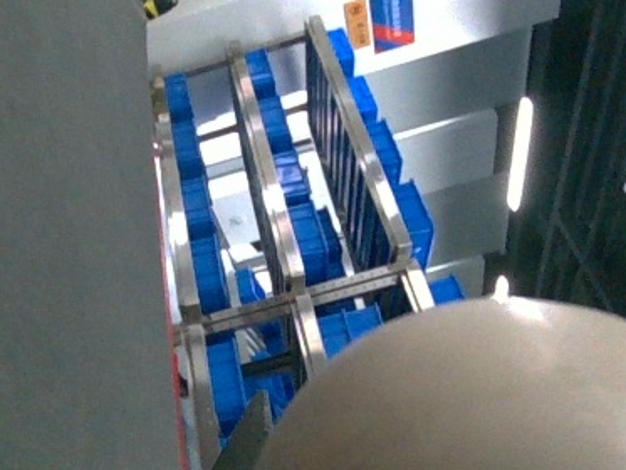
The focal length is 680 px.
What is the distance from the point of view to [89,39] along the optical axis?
825mm

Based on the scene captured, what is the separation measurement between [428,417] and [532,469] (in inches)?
0.47

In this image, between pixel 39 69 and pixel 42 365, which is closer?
pixel 42 365

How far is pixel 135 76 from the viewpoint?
1.045 metres

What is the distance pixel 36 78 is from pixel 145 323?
0.940 ft

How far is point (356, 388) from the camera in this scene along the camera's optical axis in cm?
8.4

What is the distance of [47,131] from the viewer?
584 millimetres

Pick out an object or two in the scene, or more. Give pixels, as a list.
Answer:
- steel rack (282, 220)

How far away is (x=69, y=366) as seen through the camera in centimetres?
49.1

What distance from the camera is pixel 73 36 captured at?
2.455 feet

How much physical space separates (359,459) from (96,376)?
1.664 feet

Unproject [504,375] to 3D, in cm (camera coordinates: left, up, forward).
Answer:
(-2.2, -1.6, 7.9)

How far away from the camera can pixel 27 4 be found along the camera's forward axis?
61.9cm

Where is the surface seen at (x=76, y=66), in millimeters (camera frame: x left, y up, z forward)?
(261, 187, 731)

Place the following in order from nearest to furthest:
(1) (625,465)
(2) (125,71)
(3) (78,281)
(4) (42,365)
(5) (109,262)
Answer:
(1) (625,465), (4) (42,365), (3) (78,281), (5) (109,262), (2) (125,71)

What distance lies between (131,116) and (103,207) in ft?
0.953

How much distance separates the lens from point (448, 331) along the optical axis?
0.284ft

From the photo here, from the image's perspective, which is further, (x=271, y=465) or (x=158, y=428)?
(x=158, y=428)
